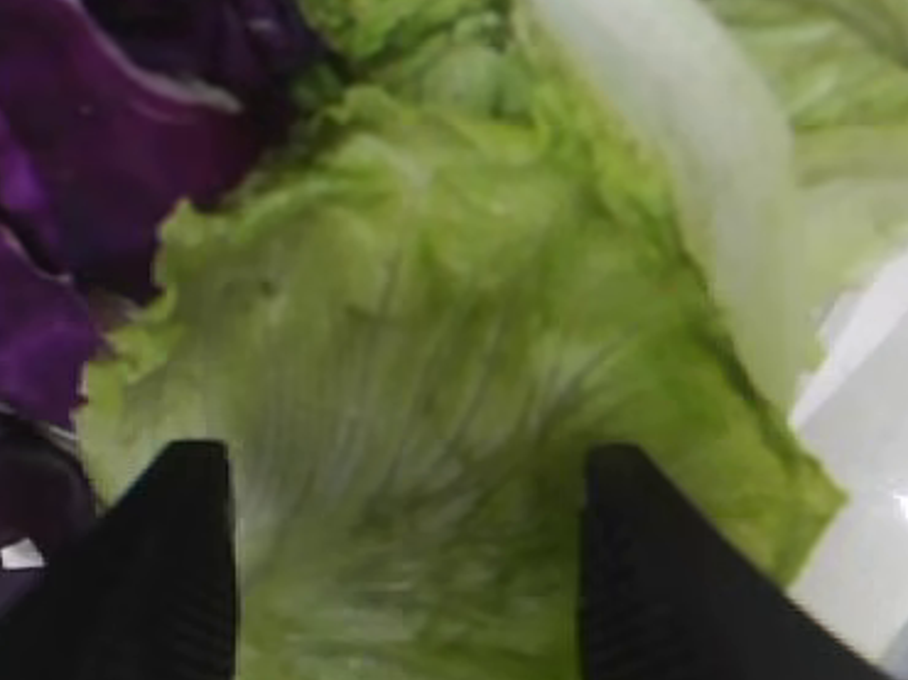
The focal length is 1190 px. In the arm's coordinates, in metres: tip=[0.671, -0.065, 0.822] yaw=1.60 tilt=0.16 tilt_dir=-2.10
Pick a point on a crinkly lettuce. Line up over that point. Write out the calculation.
Crinkly lettuce: at (455, 317)
Spot straight below the gripper: (420, 481)
Offset right in the picture ≈ 0.004 m
Offset up in the picture ≈ 0.020 m
Picture right, in the arm's axes = (cos(yaw), sin(yaw)) = (cos(1.60), sin(1.60)) = (-0.029, 1.000)
Picture up, in the arm's axes = (-sin(yaw), cos(yaw)) = (-1.000, -0.029)
Move = offset right * picture right + offset up * picture up = 0.004 * (-0.029, 1.000) + 0.020 * (-1.000, -0.029) = (-0.020, 0.003) m
Target = tip + move = (0.671, -0.065) + (-0.020, 0.003) = (0.651, -0.062) m
Distance to move = sqrt((-0.020)^2 + 0.003^2) = 0.02022 m
Already lined up (within 0.02 m)? 0.02022 >= 0.02, so no
